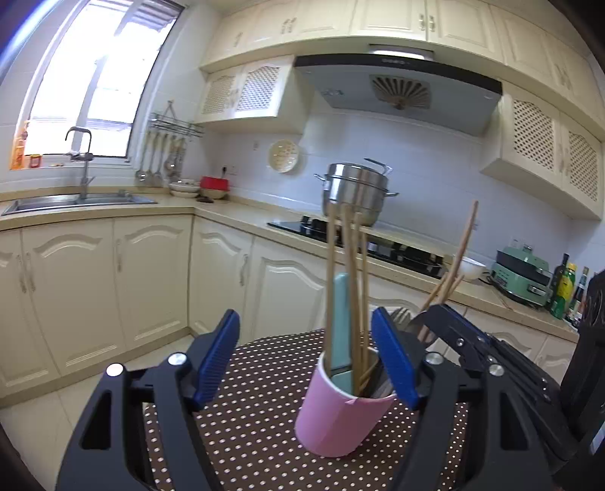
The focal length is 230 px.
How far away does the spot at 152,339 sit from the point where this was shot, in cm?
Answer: around 105.8 centimetres
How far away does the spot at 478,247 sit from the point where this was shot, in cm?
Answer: around 100.7 centimetres
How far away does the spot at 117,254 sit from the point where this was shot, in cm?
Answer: around 77.1 centimetres
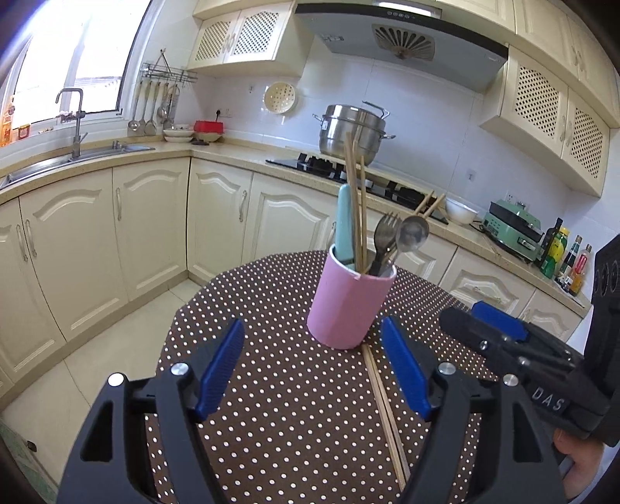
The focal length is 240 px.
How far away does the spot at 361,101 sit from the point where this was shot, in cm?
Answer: around 114.9 centimetres
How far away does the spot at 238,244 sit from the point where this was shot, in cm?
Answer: around 115.6 centimetres
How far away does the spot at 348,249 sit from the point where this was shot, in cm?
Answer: around 29.2 centimetres
